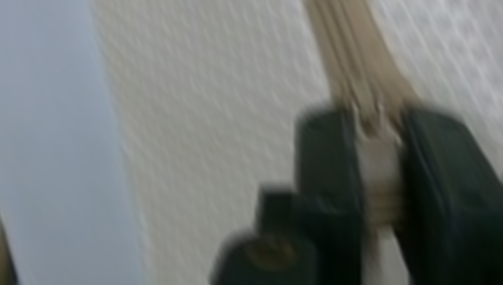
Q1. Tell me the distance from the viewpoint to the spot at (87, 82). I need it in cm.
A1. Roughly 20.1cm.

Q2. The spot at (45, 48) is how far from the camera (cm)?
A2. Roughly 20.5cm.

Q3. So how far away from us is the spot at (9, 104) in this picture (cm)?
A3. Roughly 20.7cm.

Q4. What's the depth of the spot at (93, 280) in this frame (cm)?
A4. Roughly 19.0cm.

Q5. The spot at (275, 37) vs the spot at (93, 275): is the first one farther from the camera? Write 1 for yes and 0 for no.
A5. 0

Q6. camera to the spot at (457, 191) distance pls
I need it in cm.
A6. Roughly 7.5cm.

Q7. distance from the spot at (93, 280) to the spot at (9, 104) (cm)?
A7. Roughly 6.4cm.

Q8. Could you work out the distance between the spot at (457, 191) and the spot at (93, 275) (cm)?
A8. Roughly 14.0cm.

